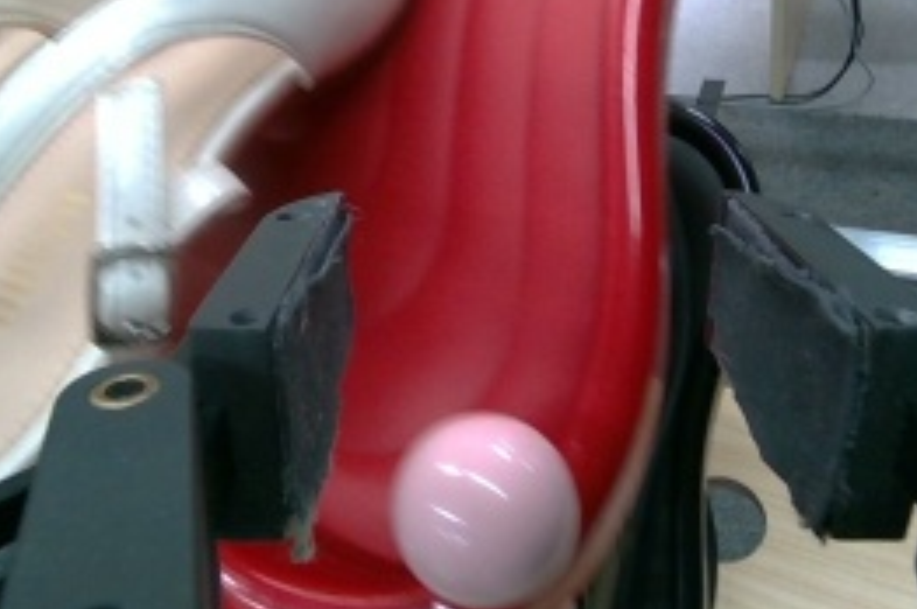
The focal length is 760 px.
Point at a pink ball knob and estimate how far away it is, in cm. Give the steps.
Pixel: (484, 509)
Edges: (415, 441), (554, 580)
Apparent size = √((554 - 415)² + (580 - 441)²) = 197 px
Real size ≈ 3.2 cm
Distance = focal length · real size / apparent size = 760 · 3.2 / 197 = 12.3 cm
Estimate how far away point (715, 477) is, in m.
0.456
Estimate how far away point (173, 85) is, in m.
0.152
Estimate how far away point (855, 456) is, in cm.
7.3
